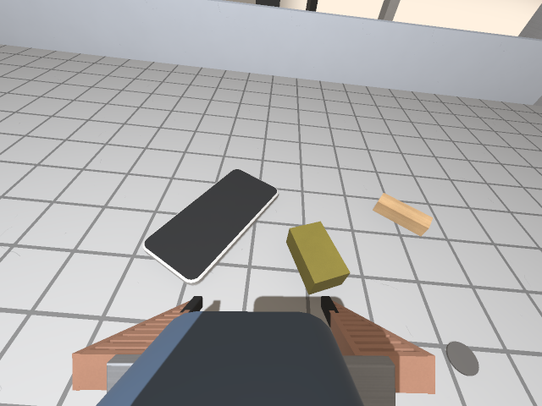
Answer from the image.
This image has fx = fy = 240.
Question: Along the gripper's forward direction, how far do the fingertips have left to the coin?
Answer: 1.5 inches

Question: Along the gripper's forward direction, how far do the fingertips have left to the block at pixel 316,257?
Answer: 2.3 inches

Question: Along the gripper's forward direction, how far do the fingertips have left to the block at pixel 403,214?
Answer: 4.6 inches

